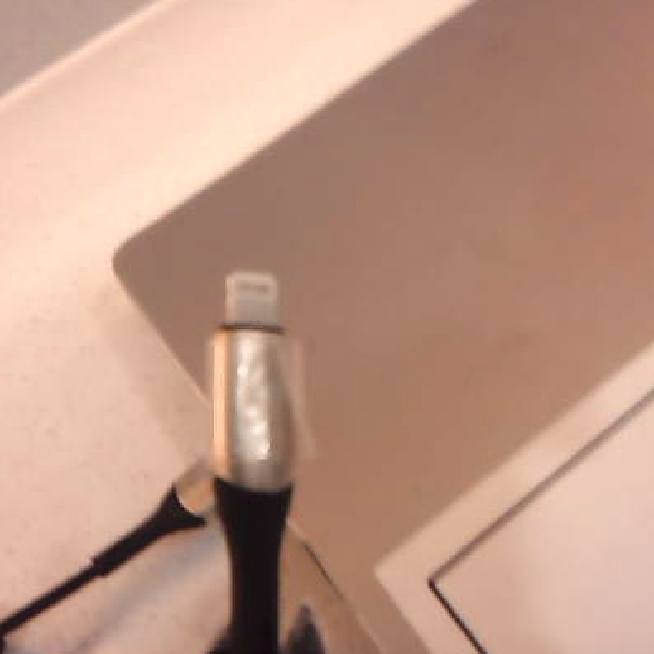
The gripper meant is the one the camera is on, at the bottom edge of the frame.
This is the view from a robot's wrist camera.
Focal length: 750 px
Getting the TCP in line with the laptop takes 0.078 m right and 0.028 m up.
Depth-wise, along the approach, the laptop lies in front of the fingers by 0.129 m.
